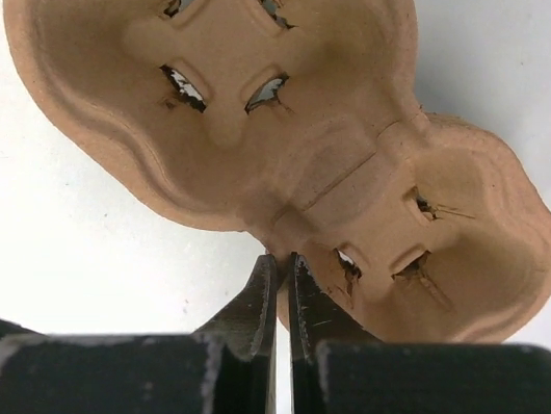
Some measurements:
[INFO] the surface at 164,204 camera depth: 5.4 in.
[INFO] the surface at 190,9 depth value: 5.8 in.
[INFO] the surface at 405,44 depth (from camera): 4.8 in.
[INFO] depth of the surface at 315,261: 6.3 in.
